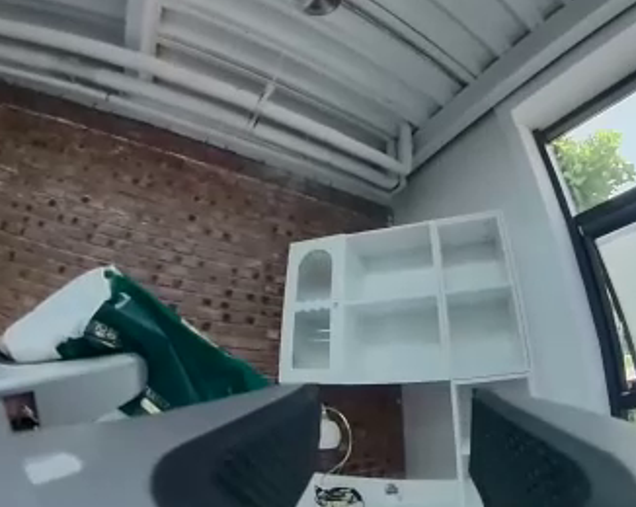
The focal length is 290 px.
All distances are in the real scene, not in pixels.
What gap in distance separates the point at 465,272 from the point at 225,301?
1184mm

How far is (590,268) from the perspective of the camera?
0.97 meters

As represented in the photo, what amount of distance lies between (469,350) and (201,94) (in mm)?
1901

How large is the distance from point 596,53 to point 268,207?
1985 millimetres

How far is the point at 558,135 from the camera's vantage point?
127.8cm

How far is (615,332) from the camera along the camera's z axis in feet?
2.69

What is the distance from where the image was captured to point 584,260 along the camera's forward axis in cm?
99.3

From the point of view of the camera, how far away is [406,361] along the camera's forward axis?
1.23m

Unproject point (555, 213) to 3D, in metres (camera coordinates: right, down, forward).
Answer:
(1.067, -0.184, 1.052)

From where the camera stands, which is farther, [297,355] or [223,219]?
[223,219]

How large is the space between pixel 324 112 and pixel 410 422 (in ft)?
6.79

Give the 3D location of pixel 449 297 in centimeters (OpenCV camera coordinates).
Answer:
(50.8, 17.8, 106.3)

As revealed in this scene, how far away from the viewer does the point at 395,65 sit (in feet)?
4.96

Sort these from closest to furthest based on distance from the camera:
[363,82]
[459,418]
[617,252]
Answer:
[459,418] < [617,252] < [363,82]

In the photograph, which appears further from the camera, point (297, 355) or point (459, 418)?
point (297, 355)

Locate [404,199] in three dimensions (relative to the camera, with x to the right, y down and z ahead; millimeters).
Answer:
(637, -405, 2101)

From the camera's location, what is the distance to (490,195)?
4.411 feet

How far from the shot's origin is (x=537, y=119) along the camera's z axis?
4.237ft

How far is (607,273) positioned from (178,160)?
236.5cm

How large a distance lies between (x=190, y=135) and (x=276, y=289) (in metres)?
1.06

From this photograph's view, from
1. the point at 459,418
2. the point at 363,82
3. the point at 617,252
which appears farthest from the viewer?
the point at 363,82

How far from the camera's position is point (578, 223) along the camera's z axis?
3.468 ft
